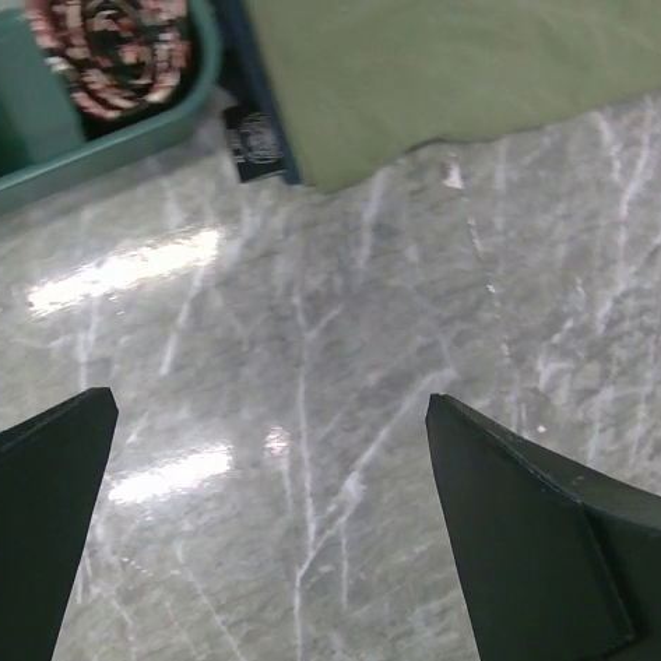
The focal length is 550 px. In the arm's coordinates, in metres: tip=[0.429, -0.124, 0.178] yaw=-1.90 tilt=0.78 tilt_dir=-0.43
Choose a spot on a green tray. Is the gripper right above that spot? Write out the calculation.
Green tray: pixel (27, 175)
Where the gripper would land: (253, 340)
Error right in the picture ≈ -0.089 m
Error up in the picture ≈ 0.073 m
Picture right, in the arm's axes = (cos(yaw), sin(yaw)) = (cos(-1.90), sin(-1.90)) = (-0.323, -0.946)
Picture up, in the arm's axes = (-sin(yaw), cos(yaw)) = (0.946, -0.323)
Move = error right · picture right + error up · picture up = -0.089 · (-0.323, -0.946) + 0.073 · (0.946, -0.323) = (0.098, 0.061) m
Target = tip + move = (0.429, -0.124) + (0.098, 0.061) = (0.527, -0.063) m
Length of the move = √(0.098² + 0.061²) = 0.115 m
Lined up (within 0.02 m)? 0.115 ≥ 0.02, so no
